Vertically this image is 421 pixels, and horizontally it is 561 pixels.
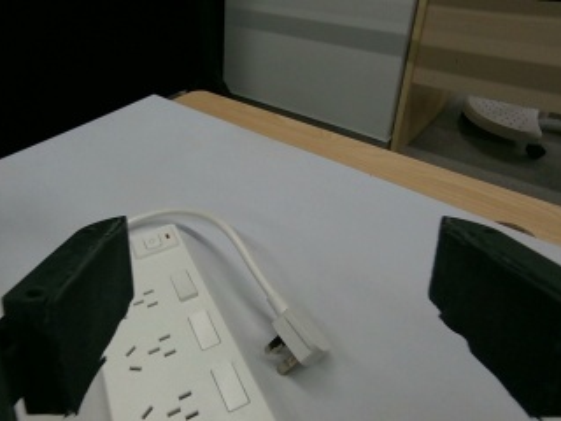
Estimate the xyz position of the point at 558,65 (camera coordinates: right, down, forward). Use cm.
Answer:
(77.3, -40.5, 113.4)

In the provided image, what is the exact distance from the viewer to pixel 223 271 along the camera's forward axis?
12.97 inches

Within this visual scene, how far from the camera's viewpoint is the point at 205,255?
1.129 ft

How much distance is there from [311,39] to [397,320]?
54.12 inches

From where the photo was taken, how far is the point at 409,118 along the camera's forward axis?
1519 millimetres

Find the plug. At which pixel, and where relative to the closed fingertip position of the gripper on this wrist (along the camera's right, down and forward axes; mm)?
(300, 339), offset (14, 73, 130)

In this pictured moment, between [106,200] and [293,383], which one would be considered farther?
[106,200]

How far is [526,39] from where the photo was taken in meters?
1.14

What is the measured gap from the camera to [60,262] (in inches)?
2.72

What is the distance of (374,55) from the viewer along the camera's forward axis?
4.506 ft

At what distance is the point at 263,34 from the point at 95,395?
5.121 ft

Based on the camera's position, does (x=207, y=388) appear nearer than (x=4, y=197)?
Yes

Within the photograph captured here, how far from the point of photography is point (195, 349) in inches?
9.62

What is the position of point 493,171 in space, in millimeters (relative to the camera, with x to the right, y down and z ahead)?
(790, -148, 1492)

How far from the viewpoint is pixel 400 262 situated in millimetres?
340

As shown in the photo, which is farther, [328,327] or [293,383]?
[328,327]

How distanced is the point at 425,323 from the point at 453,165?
4.489 feet

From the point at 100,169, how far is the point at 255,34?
1312 mm
